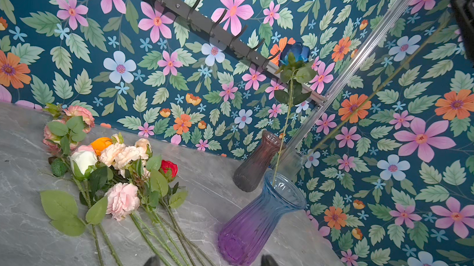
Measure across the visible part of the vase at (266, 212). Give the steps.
True size ~ 23.1 cm
Opposite edges: (229, 262), (291, 181)
Size in pixels = sqrt((291 - 229)**2 + (262 - 181)**2) = 102 px
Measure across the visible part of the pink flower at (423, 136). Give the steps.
True size ~ 14.0 cm
Opposite edges: (418, 117), (430, 160)
Size in pixels = sqrt((430 - 418)**2 + (160 - 117)**2) = 45 px
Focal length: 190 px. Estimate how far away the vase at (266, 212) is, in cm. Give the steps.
Depth = focal length * true size / size in pixels = 190 * 23.1 / 102 = 43.0 cm
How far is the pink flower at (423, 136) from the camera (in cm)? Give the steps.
Depth = focal length * true size / size in pixels = 190 * 14.0 / 45 = 59.1 cm
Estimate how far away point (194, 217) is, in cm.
53.2
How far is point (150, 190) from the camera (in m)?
0.454
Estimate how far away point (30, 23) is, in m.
0.467
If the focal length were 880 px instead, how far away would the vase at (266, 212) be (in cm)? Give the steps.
Depth = focal length * true size / size in pixels = 880 * 23.1 / 102 = 199.3 cm
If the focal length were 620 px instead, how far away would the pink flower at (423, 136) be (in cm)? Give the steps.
Depth = focal length * true size / size in pixels = 620 * 14.0 / 45 = 192.9 cm
